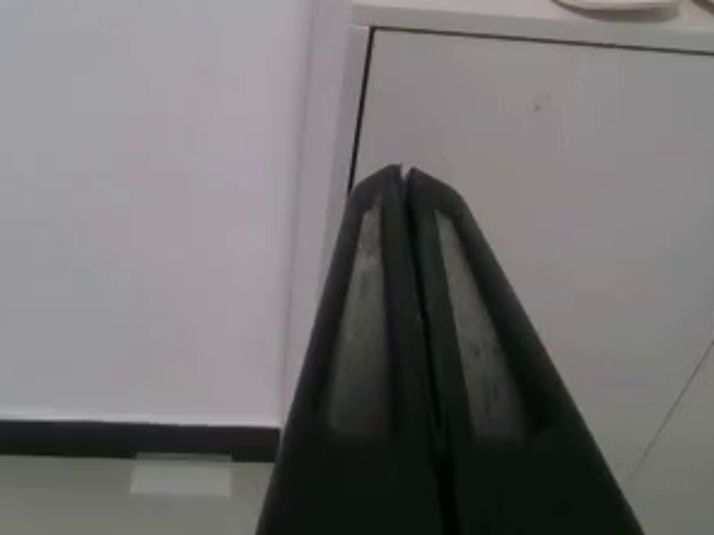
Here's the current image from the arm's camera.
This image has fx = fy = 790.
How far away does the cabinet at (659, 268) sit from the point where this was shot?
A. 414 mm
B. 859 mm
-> A.
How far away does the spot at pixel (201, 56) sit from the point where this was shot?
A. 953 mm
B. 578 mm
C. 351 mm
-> B.
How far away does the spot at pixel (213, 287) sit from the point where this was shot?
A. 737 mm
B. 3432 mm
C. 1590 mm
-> A.
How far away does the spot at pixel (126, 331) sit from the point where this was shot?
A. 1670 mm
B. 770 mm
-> B.
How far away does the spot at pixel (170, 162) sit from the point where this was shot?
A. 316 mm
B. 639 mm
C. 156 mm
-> B.
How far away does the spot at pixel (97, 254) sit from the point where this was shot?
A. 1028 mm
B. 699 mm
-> B.
